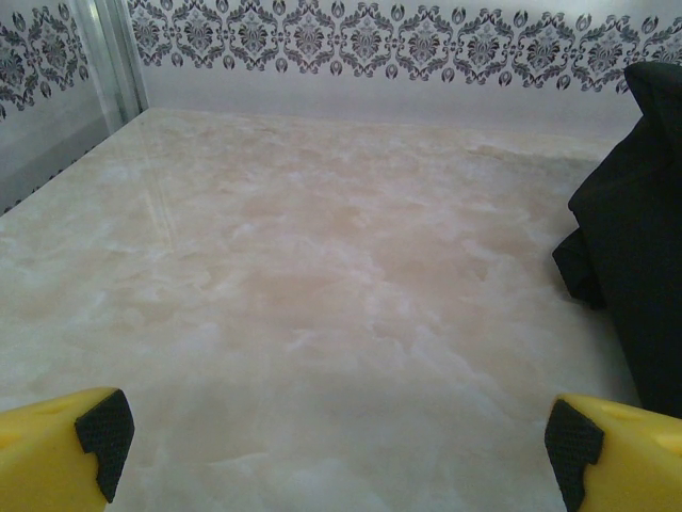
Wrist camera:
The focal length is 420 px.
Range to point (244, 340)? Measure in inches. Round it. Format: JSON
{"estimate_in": 8}
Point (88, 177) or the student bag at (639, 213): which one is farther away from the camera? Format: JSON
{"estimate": "point (88, 177)"}
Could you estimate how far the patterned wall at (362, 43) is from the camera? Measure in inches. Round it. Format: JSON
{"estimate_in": 17}
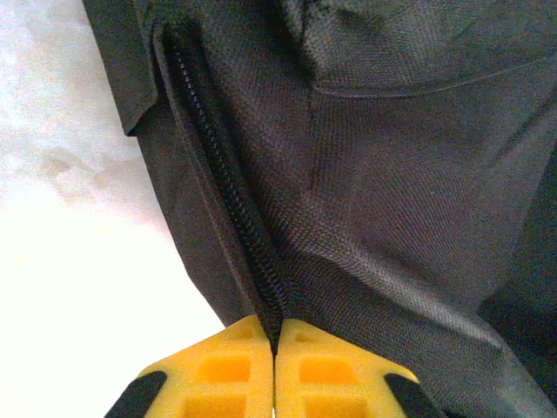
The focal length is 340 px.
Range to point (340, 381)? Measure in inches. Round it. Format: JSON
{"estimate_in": 3}
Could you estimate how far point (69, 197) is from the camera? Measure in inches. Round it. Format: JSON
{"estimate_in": 7}
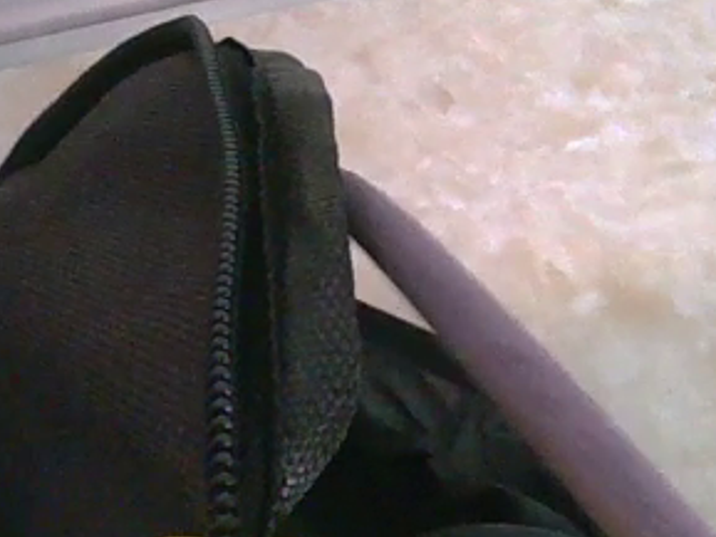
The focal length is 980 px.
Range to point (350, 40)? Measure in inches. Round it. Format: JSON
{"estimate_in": 21}
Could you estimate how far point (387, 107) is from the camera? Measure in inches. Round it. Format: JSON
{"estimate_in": 20}
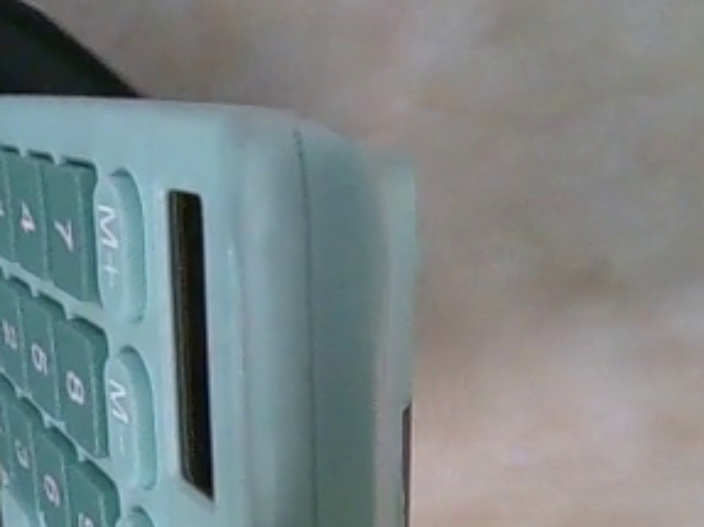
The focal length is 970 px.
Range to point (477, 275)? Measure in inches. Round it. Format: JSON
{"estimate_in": 11}
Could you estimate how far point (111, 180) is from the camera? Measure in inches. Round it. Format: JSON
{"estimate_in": 4}
